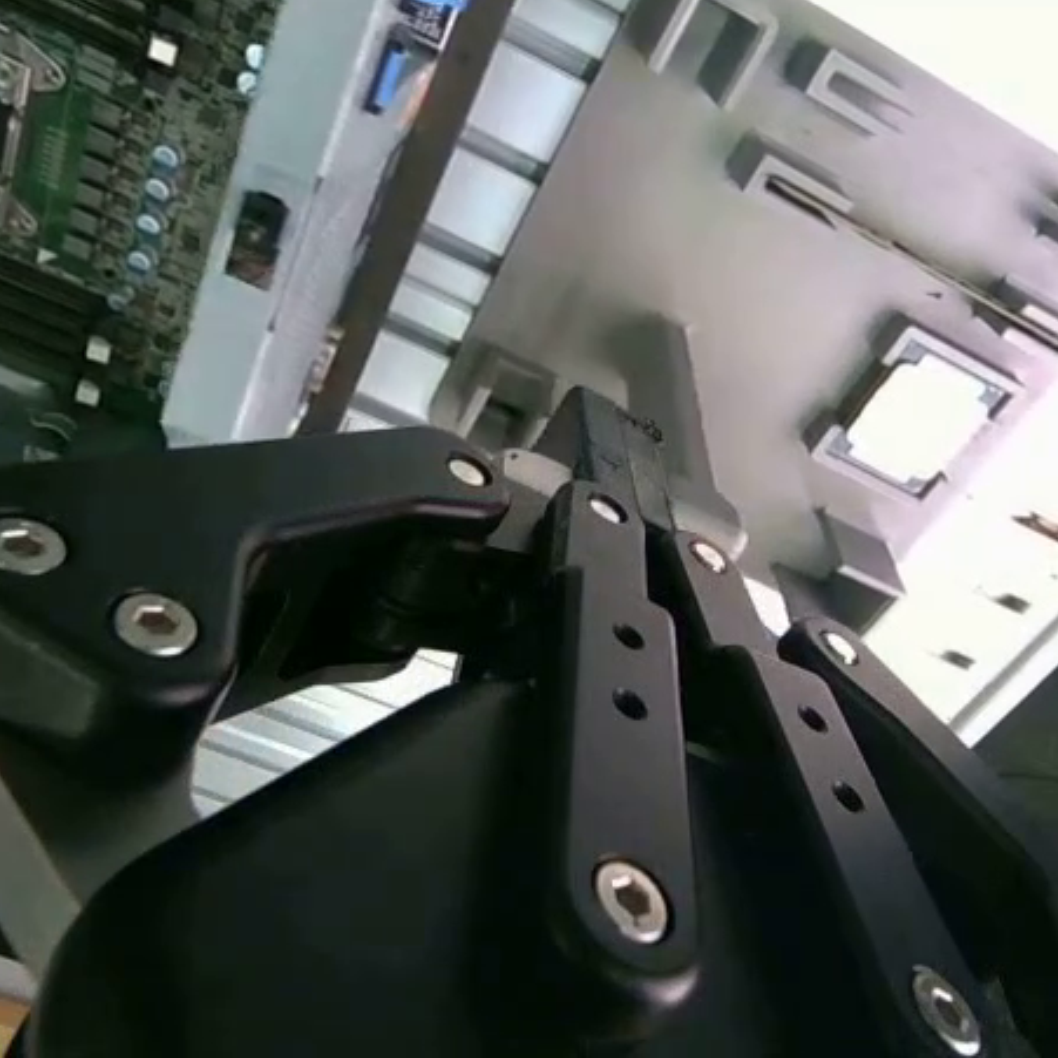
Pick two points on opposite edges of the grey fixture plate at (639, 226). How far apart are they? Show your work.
Physical span ≈ 21.0 cm
Opposite edges: (551, 169), (1022, 414)
Span in the image = √((1022 - 551)² + (414 - 169)²) = 531 px
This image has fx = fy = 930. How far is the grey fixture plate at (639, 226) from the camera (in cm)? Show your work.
Depth = focal length · physical span / span in the image = 930 · 21.0 / 531 = 36.8 cm
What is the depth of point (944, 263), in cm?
34.6
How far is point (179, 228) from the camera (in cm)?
34.0
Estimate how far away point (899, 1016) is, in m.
0.063
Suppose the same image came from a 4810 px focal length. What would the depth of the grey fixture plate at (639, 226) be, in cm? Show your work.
Depth = focal length · physical span / span in the image = 4810 · 21.0 / 531 = 190.2 cm
